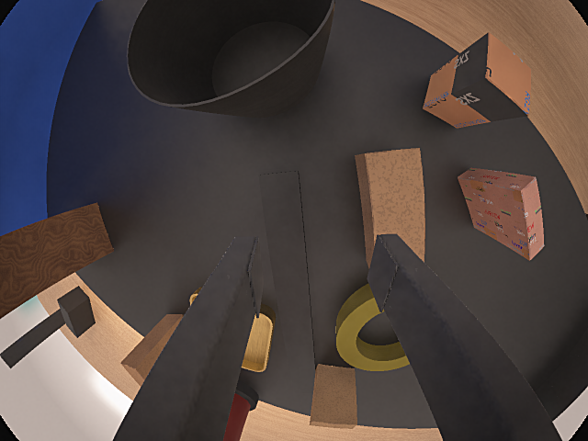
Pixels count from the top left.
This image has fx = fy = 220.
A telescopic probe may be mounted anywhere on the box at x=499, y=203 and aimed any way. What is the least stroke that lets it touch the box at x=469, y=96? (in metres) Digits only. 0.037
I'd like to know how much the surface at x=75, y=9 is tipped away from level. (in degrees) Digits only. 90
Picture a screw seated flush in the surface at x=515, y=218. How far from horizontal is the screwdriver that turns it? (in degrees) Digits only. 0
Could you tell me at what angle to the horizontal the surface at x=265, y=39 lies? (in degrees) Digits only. 0
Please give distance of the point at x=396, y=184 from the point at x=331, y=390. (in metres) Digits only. 0.220
